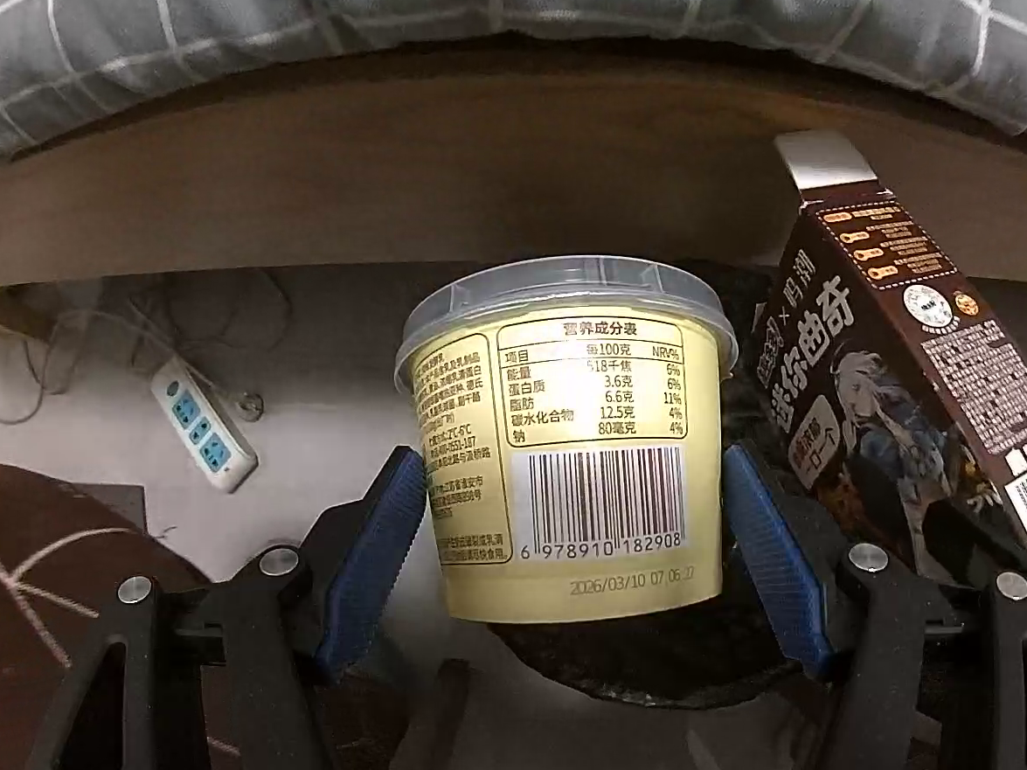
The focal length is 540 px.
<question>Which should a helper touch first if told to work through the objects from right to left in this photo, the pale yellow yogurt cup or the white power strip?</question>
<answer>the pale yellow yogurt cup</answer>
<question>Scanning the photo from left to right, which object comes up first: the white power strip or the pale yellow yogurt cup?</question>
<answer>the white power strip</answer>
<question>Using a depth slice that isolates whichever of the white power strip and the pale yellow yogurt cup is nearer, would the slice contain the pale yellow yogurt cup?</question>
<answer>yes</answer>
